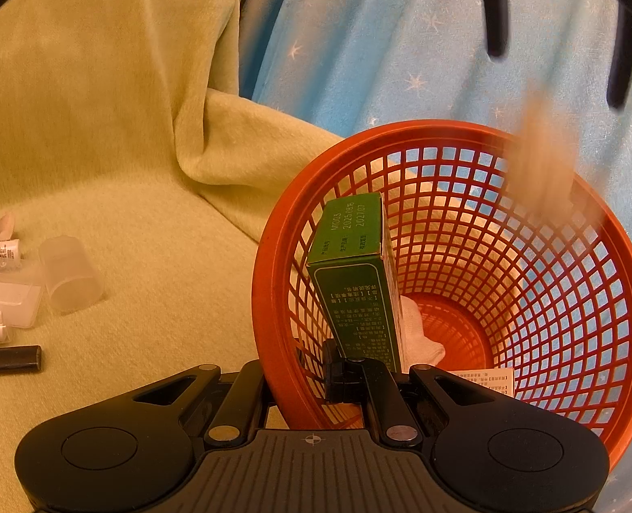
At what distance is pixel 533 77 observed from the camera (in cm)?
28.8

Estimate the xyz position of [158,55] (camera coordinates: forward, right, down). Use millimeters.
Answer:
(296, -213, -272)

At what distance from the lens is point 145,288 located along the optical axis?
290 mm

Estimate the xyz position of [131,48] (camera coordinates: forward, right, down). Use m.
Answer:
(0.259, -0.236, -0.266)

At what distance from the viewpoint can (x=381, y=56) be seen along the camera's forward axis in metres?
0.354

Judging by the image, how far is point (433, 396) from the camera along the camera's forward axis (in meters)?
0.064

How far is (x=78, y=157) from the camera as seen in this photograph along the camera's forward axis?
28.8 cm

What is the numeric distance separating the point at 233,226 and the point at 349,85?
276mm

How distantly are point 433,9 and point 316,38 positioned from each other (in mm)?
202

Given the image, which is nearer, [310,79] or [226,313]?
[226,313]

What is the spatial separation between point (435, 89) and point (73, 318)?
496 millimetres

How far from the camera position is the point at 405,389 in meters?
0.079

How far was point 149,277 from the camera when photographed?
0.305 meters

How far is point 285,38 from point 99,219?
41.5 centimetres

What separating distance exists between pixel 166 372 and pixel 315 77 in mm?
468

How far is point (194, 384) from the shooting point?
6.9 centimetres

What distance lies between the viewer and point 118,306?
254 mm

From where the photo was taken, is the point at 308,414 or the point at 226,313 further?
the point at 226,313

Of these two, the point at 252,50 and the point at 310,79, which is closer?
the point at 310,79

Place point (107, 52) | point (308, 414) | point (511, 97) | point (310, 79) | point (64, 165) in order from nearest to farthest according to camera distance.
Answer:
point (308, 414), point (107, 52), point (64, 165), point (511, 97), point (310, 79)

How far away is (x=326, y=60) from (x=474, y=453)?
515mm

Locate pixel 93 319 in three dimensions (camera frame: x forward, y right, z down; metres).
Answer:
(0.226, -0.214, 0.061)

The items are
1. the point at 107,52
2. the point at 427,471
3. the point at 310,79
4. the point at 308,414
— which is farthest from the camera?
the point at 310,79
